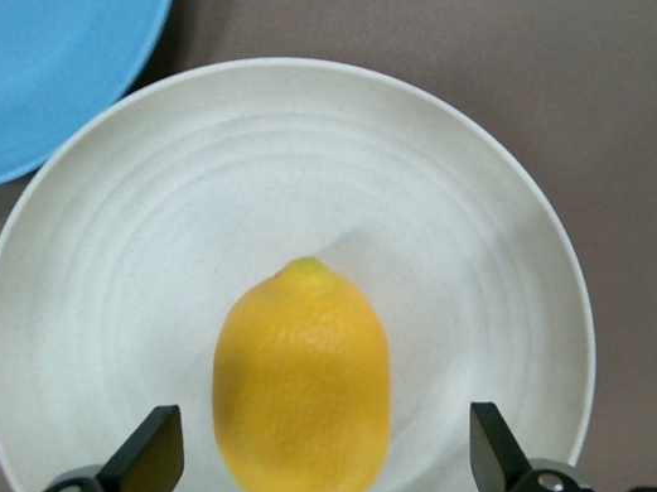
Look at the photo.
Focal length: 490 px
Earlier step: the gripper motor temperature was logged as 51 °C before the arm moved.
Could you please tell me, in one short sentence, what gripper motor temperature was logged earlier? The logged gripper motor temperature was 51 °C.
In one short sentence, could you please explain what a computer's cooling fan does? It moves air through the computer to carry heat away from its parts.
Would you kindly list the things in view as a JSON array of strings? ["lemon", "white plate", "blue plate", "gripper fingers", "grey-brown surface"]
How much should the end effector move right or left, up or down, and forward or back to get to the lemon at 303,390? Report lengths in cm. To get to the lemon at 303,390: 0.7 cm to the left, 1.2 cm up and 1.0 cm back.
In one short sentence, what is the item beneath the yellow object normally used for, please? It is normally used for holding or serving food.
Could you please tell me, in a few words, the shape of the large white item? Round, like a circle
